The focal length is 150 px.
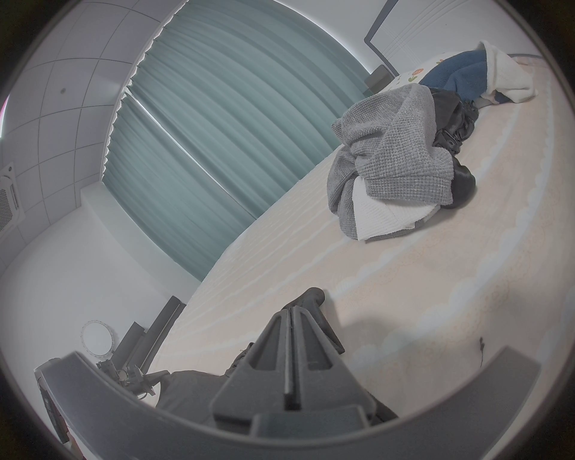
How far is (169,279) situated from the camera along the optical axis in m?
1.91

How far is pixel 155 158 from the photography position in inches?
52.37

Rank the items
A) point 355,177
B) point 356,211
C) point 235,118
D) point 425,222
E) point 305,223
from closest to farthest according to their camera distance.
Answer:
point 425,222 < point 356,211 < point 355,177 < point 305,223 < point 235,118

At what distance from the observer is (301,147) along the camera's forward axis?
4.022 feet

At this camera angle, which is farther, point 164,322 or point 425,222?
point 164,322

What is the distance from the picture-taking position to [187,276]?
2.13 metres

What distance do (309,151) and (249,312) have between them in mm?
1294

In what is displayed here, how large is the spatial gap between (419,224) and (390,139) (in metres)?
0.09

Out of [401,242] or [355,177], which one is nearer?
[401,242]

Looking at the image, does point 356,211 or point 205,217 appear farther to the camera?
point 205,217

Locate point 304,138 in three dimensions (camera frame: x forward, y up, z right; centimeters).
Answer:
(119.1, 77.0, 14.4)

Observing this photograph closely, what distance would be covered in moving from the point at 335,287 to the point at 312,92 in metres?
1.46

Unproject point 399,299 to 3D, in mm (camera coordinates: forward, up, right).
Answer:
(106, -58, 94)

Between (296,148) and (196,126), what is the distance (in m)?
0.98

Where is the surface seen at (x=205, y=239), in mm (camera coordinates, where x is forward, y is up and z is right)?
(1820, -115, -1026)

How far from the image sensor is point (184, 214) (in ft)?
5.46

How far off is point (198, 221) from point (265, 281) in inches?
67.38

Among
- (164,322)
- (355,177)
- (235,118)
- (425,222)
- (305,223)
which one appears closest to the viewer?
(425,222)

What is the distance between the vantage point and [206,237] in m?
1.81

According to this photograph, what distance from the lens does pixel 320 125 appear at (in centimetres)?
113.0

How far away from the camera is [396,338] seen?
0.09 m

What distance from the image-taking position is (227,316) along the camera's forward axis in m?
0.33

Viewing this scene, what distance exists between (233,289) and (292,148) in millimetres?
1204
